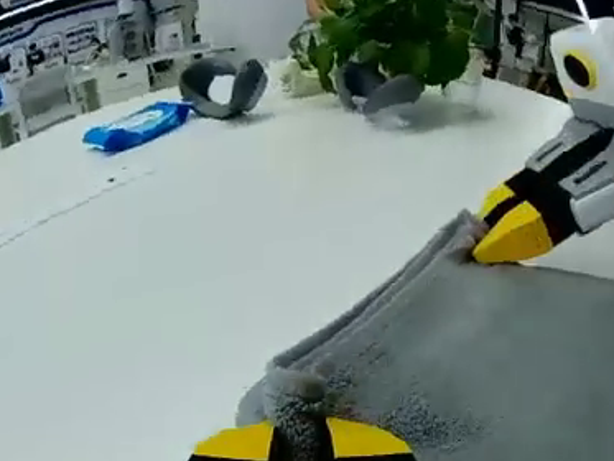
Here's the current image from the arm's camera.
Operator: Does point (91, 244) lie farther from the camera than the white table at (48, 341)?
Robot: yes
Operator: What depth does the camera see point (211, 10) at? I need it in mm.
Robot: 3101 millimetres.
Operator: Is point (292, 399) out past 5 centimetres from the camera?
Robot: yes
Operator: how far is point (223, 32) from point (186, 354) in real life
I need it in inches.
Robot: Around 144.0 inches, point to point.
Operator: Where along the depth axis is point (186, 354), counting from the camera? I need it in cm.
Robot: Approximately 17.8 centimetres.
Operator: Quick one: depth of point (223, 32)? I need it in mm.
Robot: Point (223, 32) sits about 3067 millimetres away.
